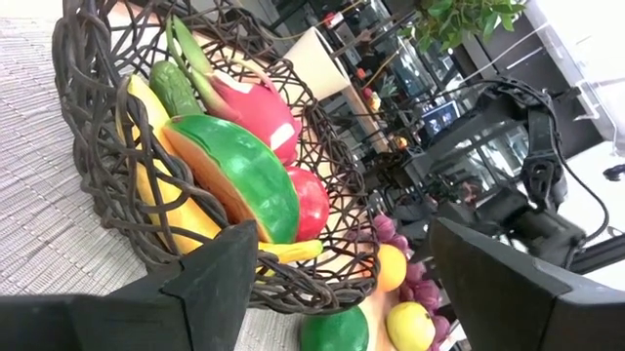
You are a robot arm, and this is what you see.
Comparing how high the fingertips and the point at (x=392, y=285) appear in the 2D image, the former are higher.
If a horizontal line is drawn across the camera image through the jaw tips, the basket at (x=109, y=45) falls above it.
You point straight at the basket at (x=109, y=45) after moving 97 mm left and 63 mm up.
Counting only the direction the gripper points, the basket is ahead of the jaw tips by 46 mm.
